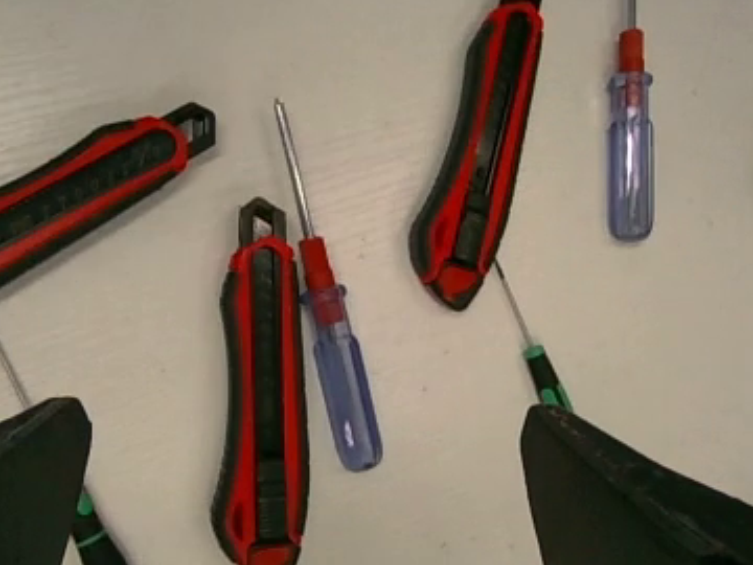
With 3 inches more along my pointing direction, would I still be short of the red-and-black utility knives? (Y/N) Y
from the fingertips, is the blue screwdriver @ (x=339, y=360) under 20 inches away
(Y/N) Y
How far is the red-and-black utility knives displaced sideways from the gripper fingers? 4.7 inches to the left
